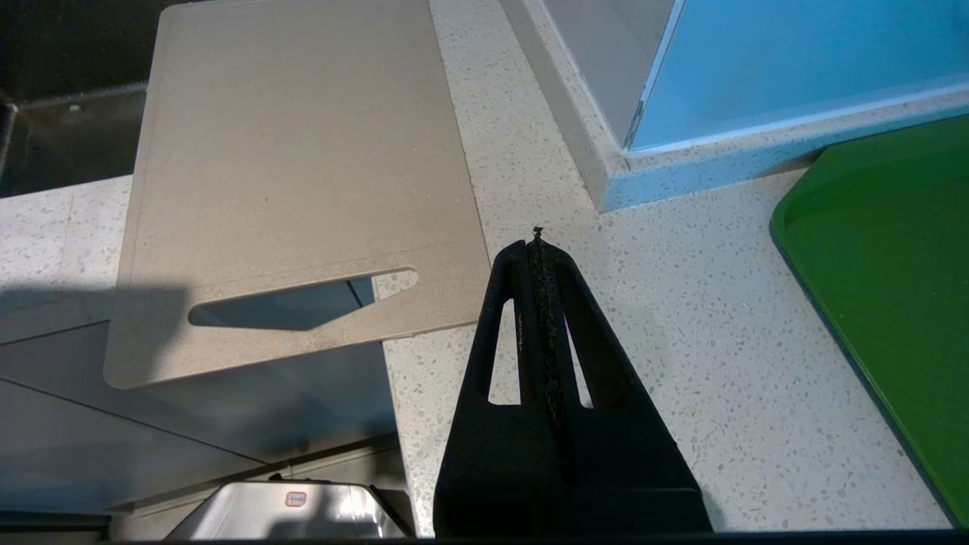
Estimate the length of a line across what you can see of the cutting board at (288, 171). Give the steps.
Physical span ≈ 25.2 cm
Opposite edges: (130, 201), (459, 139)
Apparent span = √((459 − 130)² + (201 − 139)²) = 335 px
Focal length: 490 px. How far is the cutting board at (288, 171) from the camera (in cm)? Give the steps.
Distance = focal length × physical span / apparent span = 490 × 25.2 / 335 = 36.9 cm
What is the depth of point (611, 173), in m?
0.328
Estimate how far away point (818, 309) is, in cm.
32.5
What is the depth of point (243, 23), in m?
0.455
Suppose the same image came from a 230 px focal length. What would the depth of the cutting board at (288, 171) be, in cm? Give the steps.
Distance = focal length × physical span / apparent span = 230 × 25.2 / 335 = 17.3 cm
